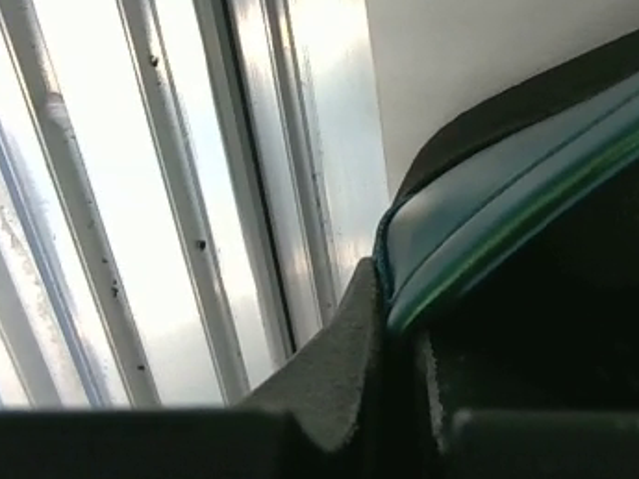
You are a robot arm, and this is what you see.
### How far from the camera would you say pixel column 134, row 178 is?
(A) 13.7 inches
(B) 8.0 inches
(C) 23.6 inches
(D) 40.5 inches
B

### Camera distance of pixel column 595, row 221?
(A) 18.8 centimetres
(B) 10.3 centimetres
A

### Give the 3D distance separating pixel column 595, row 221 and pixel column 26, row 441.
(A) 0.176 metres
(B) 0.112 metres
A

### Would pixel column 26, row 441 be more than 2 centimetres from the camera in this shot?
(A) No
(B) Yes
B

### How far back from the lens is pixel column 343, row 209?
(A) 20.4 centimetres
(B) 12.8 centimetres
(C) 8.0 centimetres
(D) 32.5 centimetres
A

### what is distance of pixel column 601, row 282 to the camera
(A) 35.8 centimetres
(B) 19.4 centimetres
B

